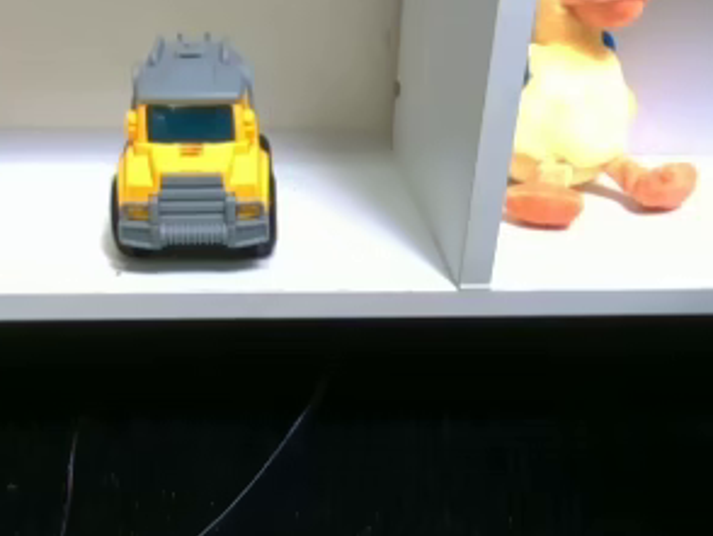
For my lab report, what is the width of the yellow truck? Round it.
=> Around 5 centimetres.
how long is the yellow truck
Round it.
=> Around 8 centimetres.
